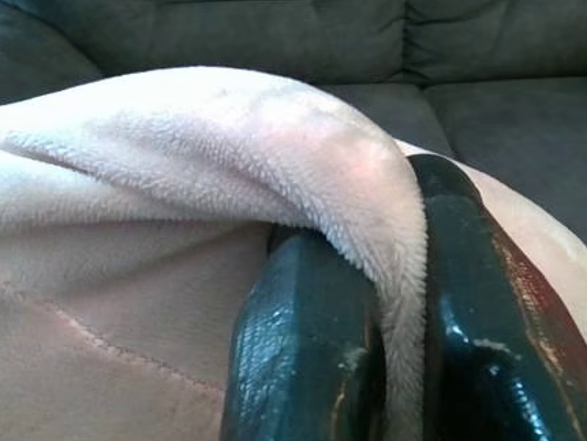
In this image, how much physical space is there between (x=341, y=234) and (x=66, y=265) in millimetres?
55

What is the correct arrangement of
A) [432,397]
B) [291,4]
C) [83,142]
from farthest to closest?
[291,4], [83,142], [432,397]

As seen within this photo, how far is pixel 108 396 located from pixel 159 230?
0.036 m

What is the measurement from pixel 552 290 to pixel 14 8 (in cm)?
90.4

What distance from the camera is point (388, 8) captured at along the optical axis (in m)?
0.823

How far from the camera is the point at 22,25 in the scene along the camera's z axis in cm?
76.9

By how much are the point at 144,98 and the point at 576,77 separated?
2.959 feet

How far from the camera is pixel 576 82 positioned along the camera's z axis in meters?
0.813

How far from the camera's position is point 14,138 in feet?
0.317

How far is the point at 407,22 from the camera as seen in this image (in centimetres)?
83.9

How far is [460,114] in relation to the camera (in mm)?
776

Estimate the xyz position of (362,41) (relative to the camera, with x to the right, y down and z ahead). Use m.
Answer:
(0.105, -0.273, 0.828)

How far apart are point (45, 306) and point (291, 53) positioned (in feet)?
2.518

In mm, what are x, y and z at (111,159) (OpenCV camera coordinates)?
(-27, -9, 83)

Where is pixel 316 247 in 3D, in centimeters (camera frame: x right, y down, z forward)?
(0.3, 0.3, 6.5)

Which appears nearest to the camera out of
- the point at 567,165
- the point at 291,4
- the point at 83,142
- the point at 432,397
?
the point at 432,397

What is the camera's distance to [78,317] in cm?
9.9

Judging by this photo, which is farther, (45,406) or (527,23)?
(527,23)

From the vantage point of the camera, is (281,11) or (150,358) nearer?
(150,358)

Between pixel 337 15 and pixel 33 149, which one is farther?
pixel 337 15

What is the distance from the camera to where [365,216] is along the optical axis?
0.208ft

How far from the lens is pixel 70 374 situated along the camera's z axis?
0.102 meters
